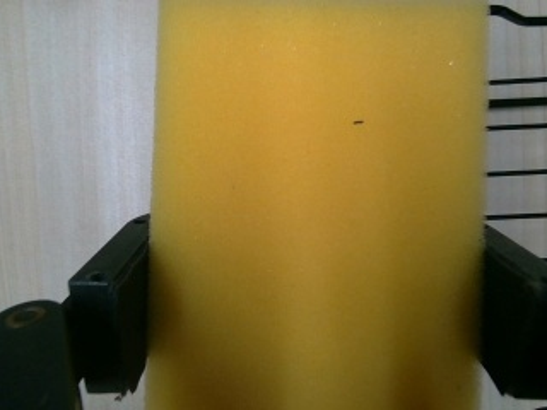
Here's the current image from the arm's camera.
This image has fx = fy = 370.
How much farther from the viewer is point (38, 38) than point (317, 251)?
11.7 centimetres
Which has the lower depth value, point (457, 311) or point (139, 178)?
point (457, 311)
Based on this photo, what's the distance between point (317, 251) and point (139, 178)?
14.1 centimetres
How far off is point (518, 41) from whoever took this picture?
18.3 centimetres
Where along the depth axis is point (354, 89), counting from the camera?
6.4 centimetres
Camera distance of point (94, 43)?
18.1 centimetres
